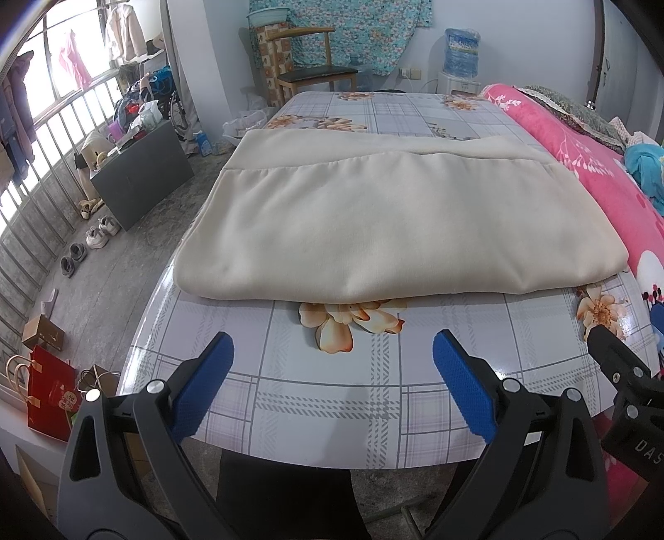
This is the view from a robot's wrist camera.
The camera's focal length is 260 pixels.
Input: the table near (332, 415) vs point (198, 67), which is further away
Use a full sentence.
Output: Of the table near (332, 415) and point (198, 67), the camera is farther from point (198, 67).
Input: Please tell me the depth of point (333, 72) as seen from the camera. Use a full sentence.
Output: In this image, the depth of point (333, 72) is roughly 111.5 cm.
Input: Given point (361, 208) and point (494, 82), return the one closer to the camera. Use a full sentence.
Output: Looking at point (361, 208) and point (494, 82), the camera sits closer to point (361, 208).
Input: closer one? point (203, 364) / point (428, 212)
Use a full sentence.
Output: From the camera's viewpoint, the closer of point (203, 364) and point (428, 212) is point (203, 364).
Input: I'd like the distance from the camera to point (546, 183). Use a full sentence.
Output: The distance from the camera to point (546, 183) is 21.3 cm.
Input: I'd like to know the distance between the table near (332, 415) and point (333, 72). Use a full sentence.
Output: The distance from the table near (332, 415) to point (333, 72) is 151.2 cm.
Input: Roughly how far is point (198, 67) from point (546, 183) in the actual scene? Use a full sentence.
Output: Measured point to point, point (198, 67) and point (546, 183) are 181.8 cm apart.
